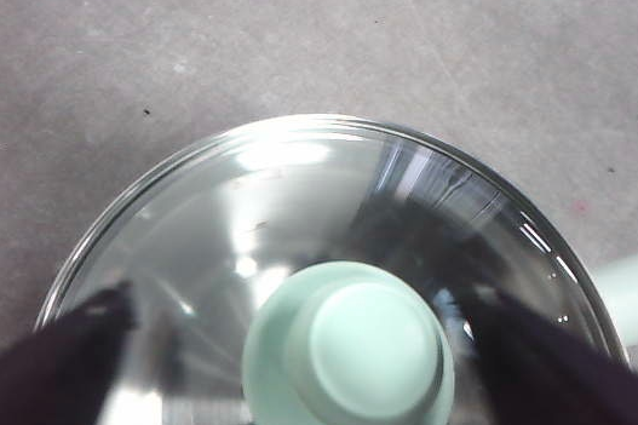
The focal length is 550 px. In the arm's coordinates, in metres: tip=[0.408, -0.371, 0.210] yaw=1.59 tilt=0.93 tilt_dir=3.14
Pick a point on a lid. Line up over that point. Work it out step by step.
Lid: pixel (264, 197)
Spot straight below the gripper: (301, 293)
Gap right in the image ≈ -0.009 m
Gap up in the image ≈ 0.038 m
Image right, in the arm's axes = (cos(yaw), sin(yaw)) = (cos(1.59), sin(1.59)) = (-0.019, 1.000)
Image up, in the arm's axes = (-sin(yaw), cos(yaw)) = (-1.000, -0.019)
Move = gap right × image right + gap up × image up = -0.009 × (-0.019, 1.000) + 0.038 × (-1.000, -0.019) = (-0.038, -0.010) m
Target = tip + move = (0.408, -0.371) + (-0.038, -0.010) = (0.370, -0.381) m
Distance to move = √((-0.038)² + (-0.010)²) = 0.039 m
Lined up to begin with (within 0.02 m)? 0.039 ≥ 0.02, so no
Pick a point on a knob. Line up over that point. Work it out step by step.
Knob: pixel (348, 361)
Spot straight below the gripper: (301, 293)
Gap right in the image ≈ 0.009 m
Gap up in the image ≈ -0.016 m
Image right, in the arm's axes = (cos(yaw), sin(yaw)) = (cos(1.59), sin(1.59)) = (-0.019, 1.000)
Image up, in the arm's axes = (-sin(yaw), cos(yaw)) = (-1.000, -0.019)
Move = gap right × image right + gap up × image up = 0.009 × (-0.019, 1.000) + (-0.016) × (-1.000, -0.019) = (0.016, 0.009) m
Target = tip + move = (0.408, -0.371) + (0.016, 0.009) = (0.424, -0.362) m
Distance to move = √(0.016² + 0.009²) = 0.018 m
Lined up to begin with (within 0.02 m)? 0.018 < 0.02, so yes
